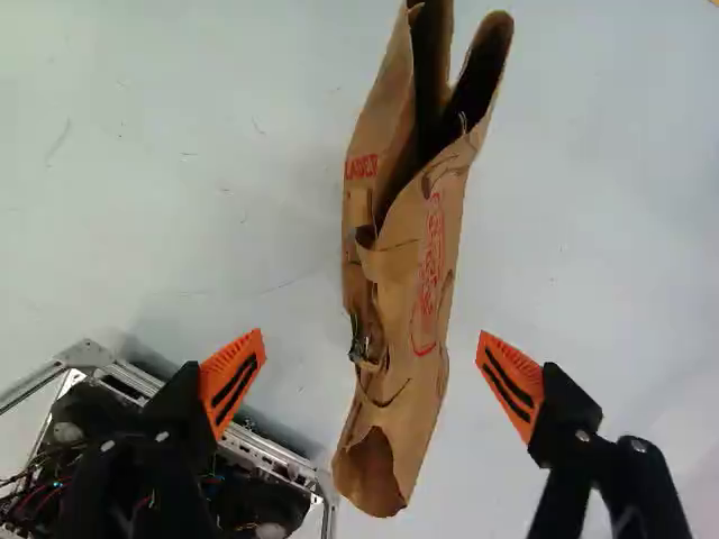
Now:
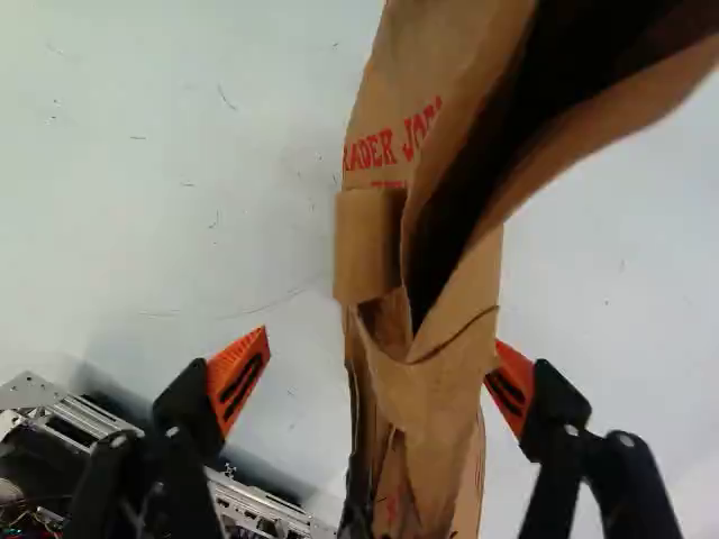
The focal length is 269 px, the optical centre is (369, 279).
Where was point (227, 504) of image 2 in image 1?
[248, 450]
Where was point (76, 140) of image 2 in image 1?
[137, 155]
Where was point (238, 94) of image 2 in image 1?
[265, 123]
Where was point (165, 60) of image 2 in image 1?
[211, 96]
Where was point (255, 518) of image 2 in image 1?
[271, 463]
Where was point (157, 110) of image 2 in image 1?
[203, 133]
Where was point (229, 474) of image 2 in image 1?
[249, 428]
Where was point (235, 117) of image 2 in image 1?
[262, 139]
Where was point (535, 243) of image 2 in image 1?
[491, 234]
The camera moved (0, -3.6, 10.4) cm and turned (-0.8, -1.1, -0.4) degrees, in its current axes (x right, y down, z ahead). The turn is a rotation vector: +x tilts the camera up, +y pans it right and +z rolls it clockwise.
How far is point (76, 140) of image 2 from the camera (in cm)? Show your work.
Same point in image 1: (137, 155)
Lens distortion: too large to triangulate
Estimated depth ~ 30.7 cm
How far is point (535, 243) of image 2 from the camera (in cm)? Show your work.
Same point in image 1: (491, 234)
Lens distortion: small
Corrected for the turn = (491, 234) rotated by (0.8, 1.1, 0.4) degrees = (498, 231)
Disparity in x = 498 - 535 = -37 px
Pixels from centre = 498 - 369 = 129 px
Depth = (focal length * move right - pixels from centre * move ahead) / disparity = (269 * 0 - 129 * 10.4) / (-37) = (0 - 1341.6) / (-37) = -1341.6 / (-37) = 36.3 cm
